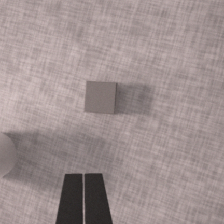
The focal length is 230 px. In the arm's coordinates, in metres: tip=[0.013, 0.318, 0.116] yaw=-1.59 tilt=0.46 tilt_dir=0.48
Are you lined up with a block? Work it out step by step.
Block: at (101, 97)
Spot straight below the gripper: (119, 135)
Offset right in the picture ≈ -0.015 m
Offset up in the picture ≈ 0.043 m
Picture right, in the arm's axes = (cos(yaw), sin(yaw)) = (cos(-1.59), sin(-1.59)) = (-0.019, -1.000)
Picture up, in the arm's axes = (-sin(yaw), cos(yaw)) = (1.000, -0.019)
Move = offset right · picture right + offset up · picture up = -0.015 · (-0.019, -1.000) + 0.043 · (1.000, -0.019) = (0.043, 0.014) m
Goal = tip + move = (0.013, 0.318) + (0.043, 0.014) = (0.056, 0.332) m
Distance to move = √(0.043² + 0.014²) = 0.045 m
Lined up (within 0.02 m)? 0.045 ≥ 0.02, so no
